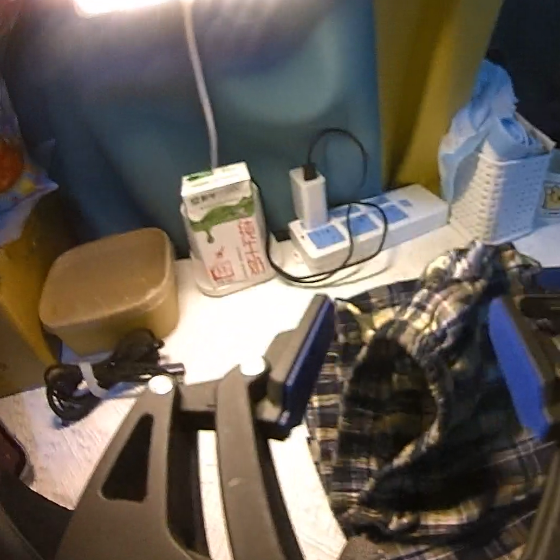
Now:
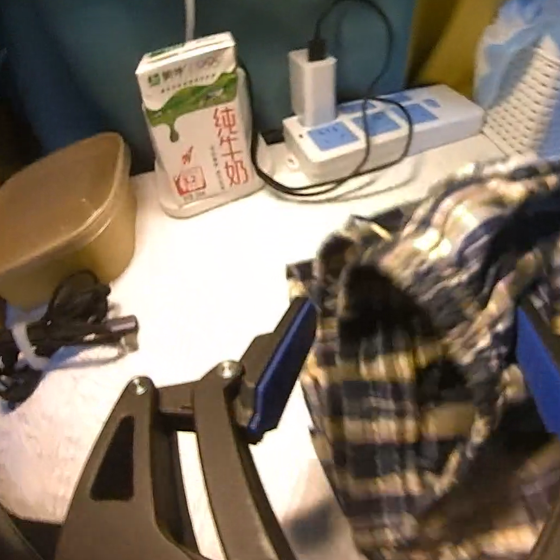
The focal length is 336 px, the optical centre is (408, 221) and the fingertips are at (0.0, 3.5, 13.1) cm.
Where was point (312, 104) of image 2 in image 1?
[309, 212]
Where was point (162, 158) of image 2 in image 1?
[201, 253]
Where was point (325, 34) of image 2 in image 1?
[315, 159]
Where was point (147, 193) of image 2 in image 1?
[186, 275]
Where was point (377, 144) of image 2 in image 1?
[359, 242]
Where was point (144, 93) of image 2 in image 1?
[188, 209]
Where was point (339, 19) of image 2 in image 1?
[324, 147]
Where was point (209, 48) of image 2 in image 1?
[232, 179]
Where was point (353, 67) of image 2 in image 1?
[339, 181]
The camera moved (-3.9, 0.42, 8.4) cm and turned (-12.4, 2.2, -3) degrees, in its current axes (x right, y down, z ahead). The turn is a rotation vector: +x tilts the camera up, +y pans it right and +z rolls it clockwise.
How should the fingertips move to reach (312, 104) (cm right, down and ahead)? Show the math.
Match in image 1: (309, 212)
Lens distortion: too large to triangulate
Depth by eye ≈ 24.7 cm
Right of the camera ≈ -7.6 cm
Down from the camera ≈ -9.3 cm
From the fingertips = (right, down, depth) − fingertips = (-7.6, -9.3, 24.7) − (0.0, 3.5, 13.1) = (-7.6, -12.8, 11.6) cm
Between the fingers? no
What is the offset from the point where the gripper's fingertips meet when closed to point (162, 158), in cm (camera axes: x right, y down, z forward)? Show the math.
Match in image 1: (201, 253)
Lens distortion: too large to triangulate
Depth by eye ≈ 17.3 cm
Right of the camera ≈ -16.0 cm
Down from the camera ≈ -4.1 cm
From the fingertips = (right, down, depth) − fingertips = (-16.0, -4.1, 17.3) − (0.0, 3.5, 13.1) = (-16.0, -7.6, 4.2) cm
Between the fingers? no
